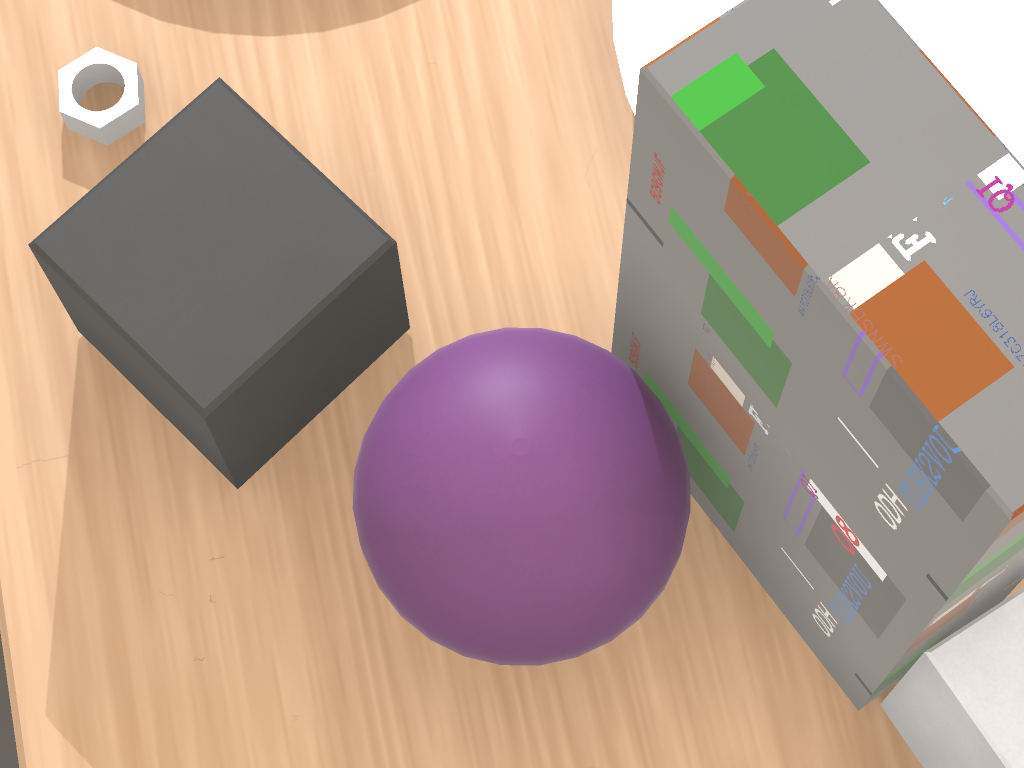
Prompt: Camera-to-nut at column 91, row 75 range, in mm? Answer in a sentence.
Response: The depth is 532 millimeters.

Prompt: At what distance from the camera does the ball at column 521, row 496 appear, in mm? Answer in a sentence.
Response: It's 427 millimeters away.

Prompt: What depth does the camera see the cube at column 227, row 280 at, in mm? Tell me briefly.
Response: 459 millimeters from the camera.

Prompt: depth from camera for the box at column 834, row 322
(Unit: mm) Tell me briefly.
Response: Roughly 345 millimeters from the viewpoint.

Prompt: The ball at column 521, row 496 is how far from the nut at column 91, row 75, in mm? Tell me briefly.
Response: roughly 178 millimeters

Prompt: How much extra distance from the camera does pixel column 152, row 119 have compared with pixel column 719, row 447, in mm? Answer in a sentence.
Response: Pixel column 152, row 119 is farther by 81 millimeters.

